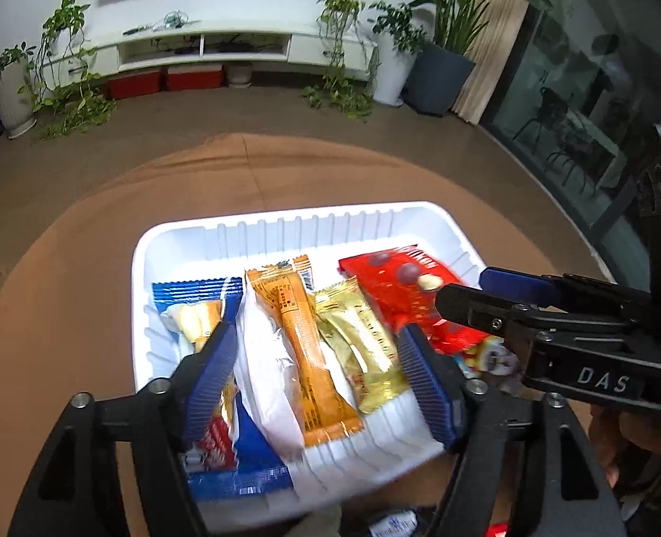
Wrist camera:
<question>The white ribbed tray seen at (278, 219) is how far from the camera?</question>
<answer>about 8.7 in</answer>
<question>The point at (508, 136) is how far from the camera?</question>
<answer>about 87.5 in</answer>
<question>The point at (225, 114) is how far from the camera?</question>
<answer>about 51.8 in</answer>
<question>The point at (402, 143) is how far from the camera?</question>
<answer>about 61.3 in</answer>
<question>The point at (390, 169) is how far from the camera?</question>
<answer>about 15.6 in</answer>
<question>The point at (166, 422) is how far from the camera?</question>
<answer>about 2.4 in</answer>
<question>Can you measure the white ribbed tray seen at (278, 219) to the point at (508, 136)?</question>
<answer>about 115.4 in</answer>
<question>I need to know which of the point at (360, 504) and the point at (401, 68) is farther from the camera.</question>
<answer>the point at (401, 68)</answer>
